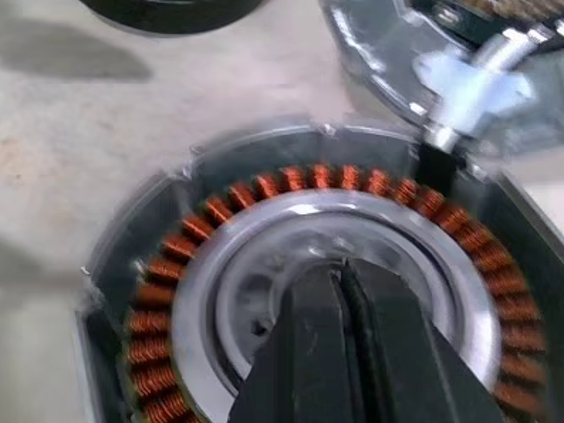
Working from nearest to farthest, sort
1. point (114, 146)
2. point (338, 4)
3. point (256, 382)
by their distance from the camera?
point (256, 382), point (338, 4), point (114, 146)

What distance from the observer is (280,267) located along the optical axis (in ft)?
0.355

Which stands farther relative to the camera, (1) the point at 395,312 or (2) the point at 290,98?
(2) the point at 290,98

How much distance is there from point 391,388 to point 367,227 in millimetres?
56

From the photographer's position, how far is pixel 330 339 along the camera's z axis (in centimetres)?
6.8

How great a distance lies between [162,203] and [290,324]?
52 mm

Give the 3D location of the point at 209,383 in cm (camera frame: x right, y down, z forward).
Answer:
(-1.2, 2.9, 9.4)

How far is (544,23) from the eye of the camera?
0.351 ft

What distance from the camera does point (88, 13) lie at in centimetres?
20.1

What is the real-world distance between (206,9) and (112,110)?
4.9 centimetres

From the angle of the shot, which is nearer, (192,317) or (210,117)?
(192,317)

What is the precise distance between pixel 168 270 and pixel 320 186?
0.037 meters

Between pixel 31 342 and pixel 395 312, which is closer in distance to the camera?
pixel 395 312

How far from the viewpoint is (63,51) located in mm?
189

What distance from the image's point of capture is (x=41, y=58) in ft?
0.613

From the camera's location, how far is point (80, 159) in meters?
0.162

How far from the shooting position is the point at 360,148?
126 mm

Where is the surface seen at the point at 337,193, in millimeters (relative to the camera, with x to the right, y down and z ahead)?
(12, -4, 119)

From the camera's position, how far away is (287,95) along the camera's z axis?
0.582 feet

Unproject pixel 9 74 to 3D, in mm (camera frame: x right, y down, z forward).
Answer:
(-87, -44, 182)

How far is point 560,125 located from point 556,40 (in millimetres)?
16

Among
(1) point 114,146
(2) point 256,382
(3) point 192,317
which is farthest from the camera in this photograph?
(1) point 114,146

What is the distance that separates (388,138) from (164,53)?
98 millimetres
